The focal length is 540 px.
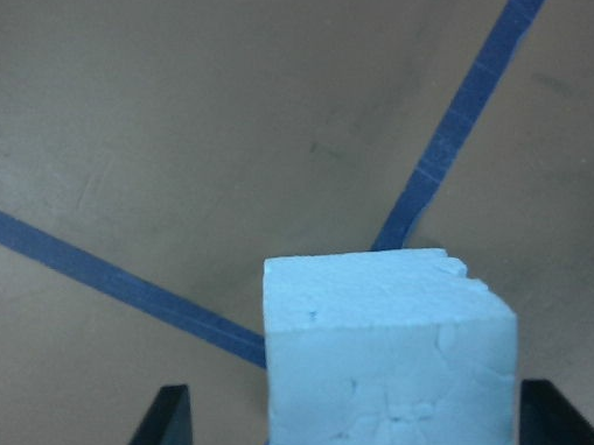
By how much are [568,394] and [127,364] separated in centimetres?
14.8

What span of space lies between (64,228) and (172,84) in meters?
0.056

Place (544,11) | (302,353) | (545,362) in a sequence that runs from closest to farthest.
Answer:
1. (302,353)
2. (544,11)
3. (545,362)

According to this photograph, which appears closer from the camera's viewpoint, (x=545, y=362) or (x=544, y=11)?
(x=544, y=11)

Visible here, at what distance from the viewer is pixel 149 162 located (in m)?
0.167

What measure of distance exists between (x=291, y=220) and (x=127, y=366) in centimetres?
7.2

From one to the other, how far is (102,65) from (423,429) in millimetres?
133

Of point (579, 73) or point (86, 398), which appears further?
point (86, 398)

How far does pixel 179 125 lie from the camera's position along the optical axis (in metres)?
0.165

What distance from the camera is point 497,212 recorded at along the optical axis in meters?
0.171

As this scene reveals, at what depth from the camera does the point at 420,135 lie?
0.545 ft

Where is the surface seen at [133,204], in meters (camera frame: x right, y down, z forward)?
(-0.051, -0.006, 0.170)

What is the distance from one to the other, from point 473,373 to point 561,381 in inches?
3.34

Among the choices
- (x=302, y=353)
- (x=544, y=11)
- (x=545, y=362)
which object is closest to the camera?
(x=302, y=353)

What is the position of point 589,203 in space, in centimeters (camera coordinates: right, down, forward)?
(9.4, -0.6, 17.1)

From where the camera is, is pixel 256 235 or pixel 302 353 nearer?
pixel 302 353

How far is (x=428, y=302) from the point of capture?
129 mm

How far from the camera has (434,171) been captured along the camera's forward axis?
16.9cm

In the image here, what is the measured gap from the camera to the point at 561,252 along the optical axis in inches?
6.86

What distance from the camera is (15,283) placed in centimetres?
17.5

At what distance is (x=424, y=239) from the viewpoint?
173 mm

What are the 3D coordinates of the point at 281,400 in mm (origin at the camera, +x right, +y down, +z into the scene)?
(-3, 39, 120)

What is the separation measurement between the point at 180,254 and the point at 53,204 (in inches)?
1.64
